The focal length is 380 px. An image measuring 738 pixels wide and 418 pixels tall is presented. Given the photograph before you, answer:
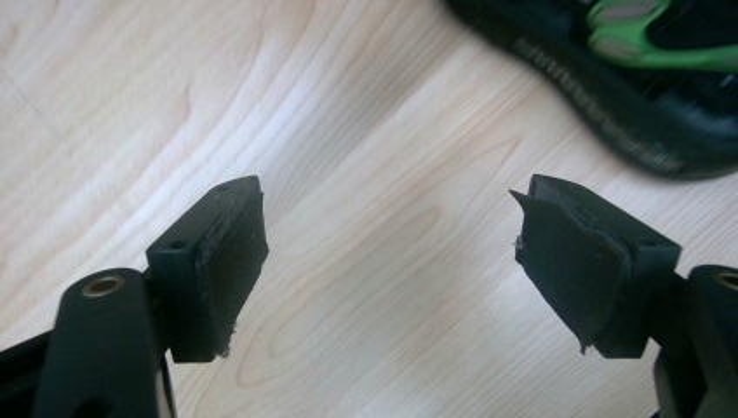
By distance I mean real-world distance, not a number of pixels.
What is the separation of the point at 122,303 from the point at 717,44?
0.20 metres

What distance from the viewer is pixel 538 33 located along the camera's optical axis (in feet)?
0.53

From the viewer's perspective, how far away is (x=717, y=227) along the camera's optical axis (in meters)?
0.16

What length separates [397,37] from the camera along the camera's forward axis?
0.18 metres

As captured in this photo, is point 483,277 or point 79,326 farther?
point 483,277

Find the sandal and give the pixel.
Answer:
(627, 96)

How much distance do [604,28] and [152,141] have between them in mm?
213

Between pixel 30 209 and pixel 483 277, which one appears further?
pixel 30 209

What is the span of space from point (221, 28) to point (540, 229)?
0.18 metres

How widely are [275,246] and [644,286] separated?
5.85 inches

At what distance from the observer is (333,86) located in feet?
0.61

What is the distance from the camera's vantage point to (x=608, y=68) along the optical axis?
0.503ft

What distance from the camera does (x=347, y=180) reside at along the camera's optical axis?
0.595 ft

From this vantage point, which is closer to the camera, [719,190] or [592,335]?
[592,335]

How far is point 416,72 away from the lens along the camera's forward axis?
18.1 centimetres

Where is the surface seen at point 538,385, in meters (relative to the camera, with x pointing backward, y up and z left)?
(-0.167, -0.078, -0.075)

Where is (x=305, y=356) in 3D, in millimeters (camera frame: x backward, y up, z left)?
(-178, -69, 30)

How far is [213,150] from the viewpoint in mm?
189
